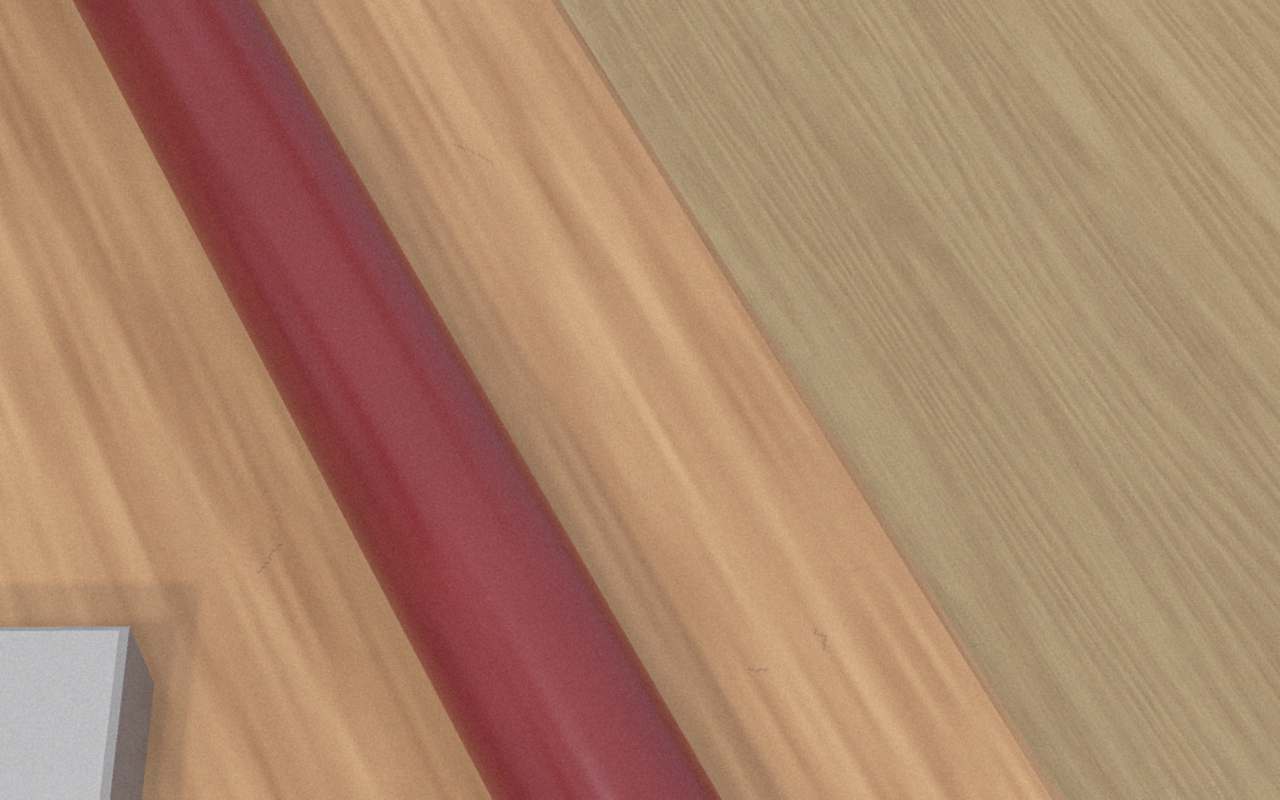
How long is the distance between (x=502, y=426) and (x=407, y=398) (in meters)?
0.014

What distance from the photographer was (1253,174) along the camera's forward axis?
1354 mm

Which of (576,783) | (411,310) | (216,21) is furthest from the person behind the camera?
(216,21)

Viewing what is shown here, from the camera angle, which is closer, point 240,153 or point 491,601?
point 491,601

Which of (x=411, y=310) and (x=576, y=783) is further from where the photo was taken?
(x=411, y=310)

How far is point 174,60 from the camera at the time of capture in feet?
1.000

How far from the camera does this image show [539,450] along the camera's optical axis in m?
0.302

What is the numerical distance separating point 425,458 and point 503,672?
0.101 feet

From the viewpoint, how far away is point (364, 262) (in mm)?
287

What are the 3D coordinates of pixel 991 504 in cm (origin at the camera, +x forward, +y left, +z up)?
(122.7, -20.3, -6.0)

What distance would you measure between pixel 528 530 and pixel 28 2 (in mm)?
137

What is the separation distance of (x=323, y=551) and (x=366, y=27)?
9.4 centimetres

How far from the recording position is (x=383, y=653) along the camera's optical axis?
0.935ft

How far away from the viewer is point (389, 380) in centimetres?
27.7

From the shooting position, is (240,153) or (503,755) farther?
(240,153)

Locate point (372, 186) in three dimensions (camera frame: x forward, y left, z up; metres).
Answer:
(0.324, 0.041, 0.033)

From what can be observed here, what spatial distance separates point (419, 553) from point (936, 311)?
3.448ft

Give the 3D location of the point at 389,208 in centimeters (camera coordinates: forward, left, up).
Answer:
(32.2, 3.8, 2.9)

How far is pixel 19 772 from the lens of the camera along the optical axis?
25.4 cm

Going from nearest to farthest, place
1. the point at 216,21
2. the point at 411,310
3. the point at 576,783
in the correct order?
the point at 576,783
the point at 411,310
the point at 216,21

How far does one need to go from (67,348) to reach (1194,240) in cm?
110.9

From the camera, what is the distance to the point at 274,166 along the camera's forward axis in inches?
11.59

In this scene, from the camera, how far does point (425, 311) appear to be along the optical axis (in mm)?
288
